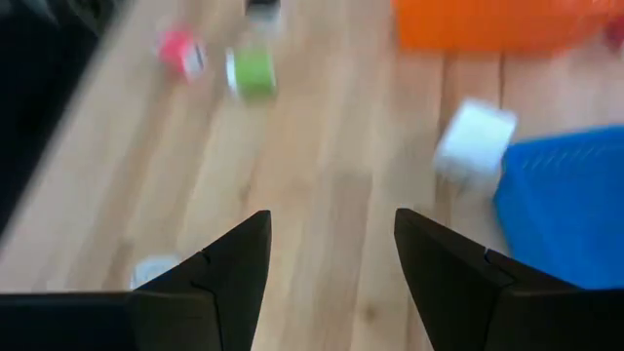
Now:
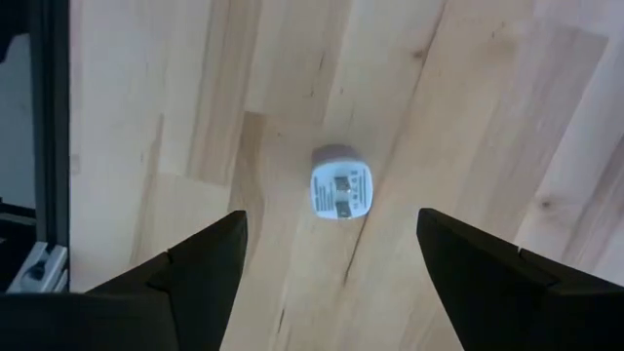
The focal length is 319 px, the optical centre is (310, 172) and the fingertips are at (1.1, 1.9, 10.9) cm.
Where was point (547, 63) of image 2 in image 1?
[334, 198]
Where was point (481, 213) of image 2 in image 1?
[309, 325]
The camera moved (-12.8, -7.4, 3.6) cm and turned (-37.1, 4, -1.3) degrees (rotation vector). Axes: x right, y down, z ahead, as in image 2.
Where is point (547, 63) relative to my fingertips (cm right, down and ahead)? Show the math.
Match in image 1: (334, 198)
Lens distortion: small
With the camera's turn undone = (334, 198) rotated by (37.1, -4, 1.3) degrees = (315, -30)
Disparity in x = 315 - 547 = -232 px
Pixels from centre = 315 - 310 = 5 px
Depth = (focal length · move right - pixels from centre · move ahead) / disparity = (319 · (-12.8) - 5 · 3.6) / (-232) = (-4083.2 - 18) / (-232) = -4101.2 / (-232) = 17.7 cm
Right of the camera ≈ 13.3 cm
Down from the camera ≈ -6.1 cm
From the fingertips = (right, down, depth) - fingertips = (13.3, -6.1, 17.7) - (1.1, 1.9, 10.9) = (12.2, -8.0, 6.8) cm
Between the fingers? no
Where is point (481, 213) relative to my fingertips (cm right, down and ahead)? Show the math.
Match in image 1: (309, 325)
Lens distortion: small
With the camera's turn undone = (309, 325) rotated by (37.1, -4, 1.3) degrees = (286, 107)
Disparity in x = 286 - 481 = -195 px
Pixels from centre = 286 - 310 = -24 px
Depth = (focal length · move right - pixels from centre · move ahead) / disparity = (319 · (-12.8) - (-24) · 3.6) / (-195) = (-4083.2 - (-86.4)) / (-195) = -3996.8 / (-195) = 20.5 cm
Right of the camera = (x - centre x) · depth / focal length = (481 - 310) · 20.5 / 319 = 11.0 cm
Down from the camera = (y - centre y) · depth / focal length = (213 - 172) · 20.5 / 319 = 2.6 cm
From the fingertips = (right, down, depth) - fingertips = (11.0, 2.6, 20.5) - (1.1, 1.9, 10.9) = (9.9, 0.7, 9.6) cm
Between the fingers? no
